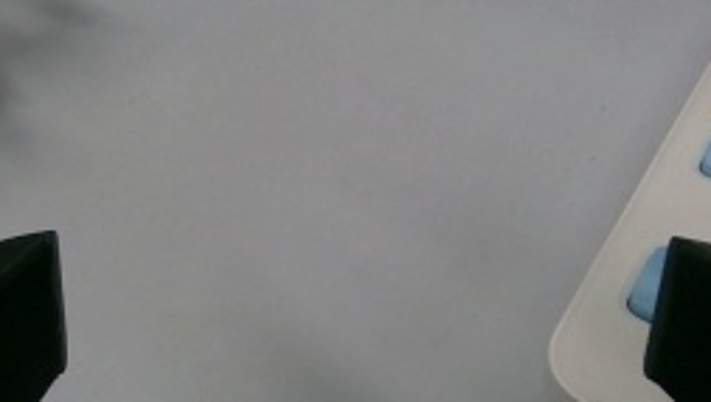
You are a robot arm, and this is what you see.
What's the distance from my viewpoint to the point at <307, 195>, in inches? 8.5
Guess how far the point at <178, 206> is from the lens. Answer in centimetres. 22.8
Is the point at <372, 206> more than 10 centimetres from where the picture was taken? Yes
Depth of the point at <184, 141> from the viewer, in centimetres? 25.2
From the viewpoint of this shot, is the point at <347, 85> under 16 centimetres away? No
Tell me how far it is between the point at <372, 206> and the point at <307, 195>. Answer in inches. 1.0
